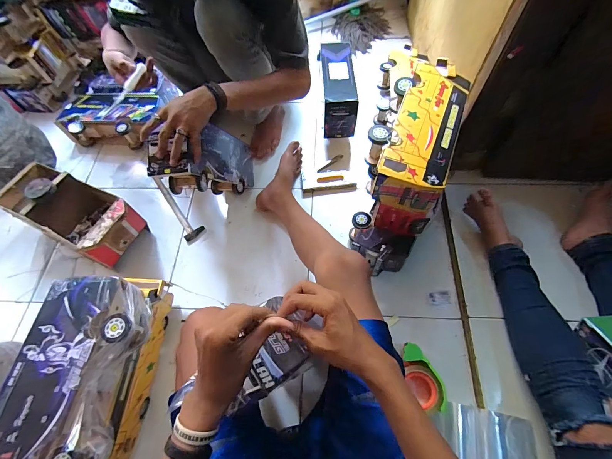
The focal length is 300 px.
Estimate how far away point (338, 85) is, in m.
0.982
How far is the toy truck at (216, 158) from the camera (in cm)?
82.1
